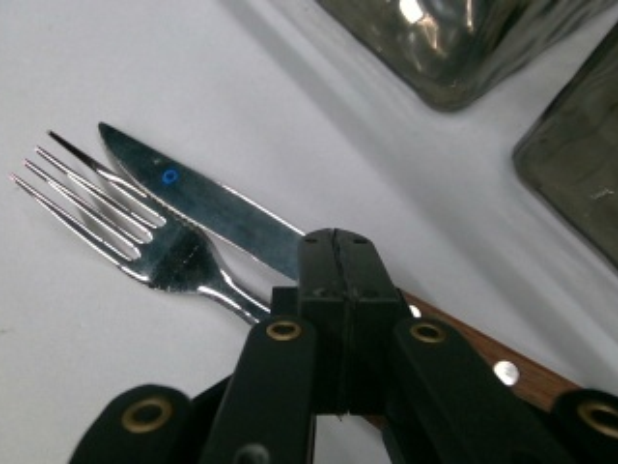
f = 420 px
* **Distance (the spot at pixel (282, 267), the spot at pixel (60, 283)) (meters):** 0.07
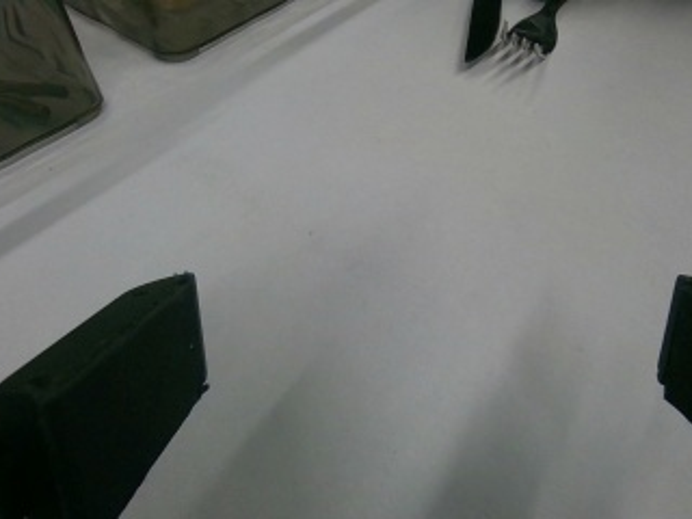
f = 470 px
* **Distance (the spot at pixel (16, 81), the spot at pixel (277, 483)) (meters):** 0.14
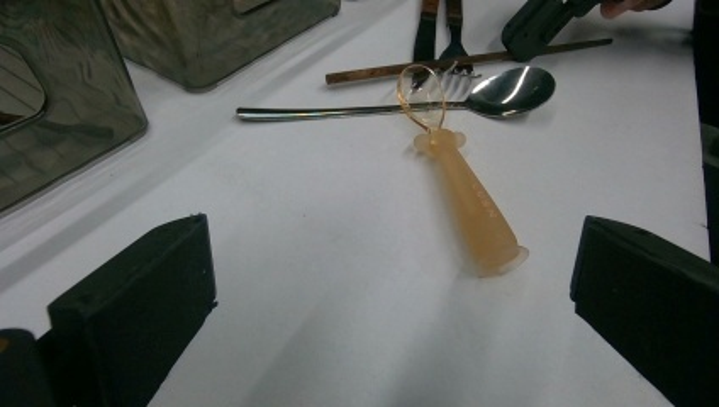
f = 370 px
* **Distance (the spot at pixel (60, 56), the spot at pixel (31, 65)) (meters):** 0.01
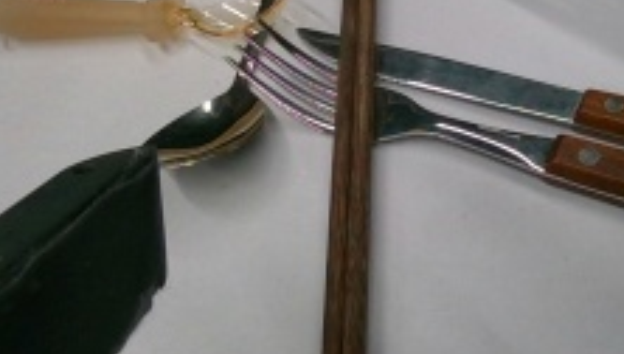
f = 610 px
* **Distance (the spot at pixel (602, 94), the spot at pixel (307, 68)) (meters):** 0.10
